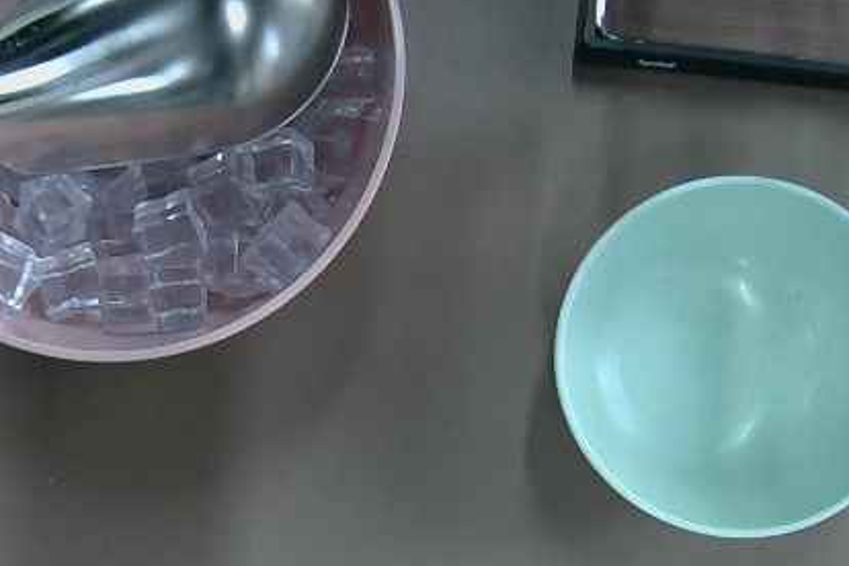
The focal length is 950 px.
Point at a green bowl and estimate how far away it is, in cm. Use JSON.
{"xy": [739, 347], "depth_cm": 40.3}
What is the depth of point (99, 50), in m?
0.32
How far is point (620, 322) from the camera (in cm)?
40.1
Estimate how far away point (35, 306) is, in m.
0.36
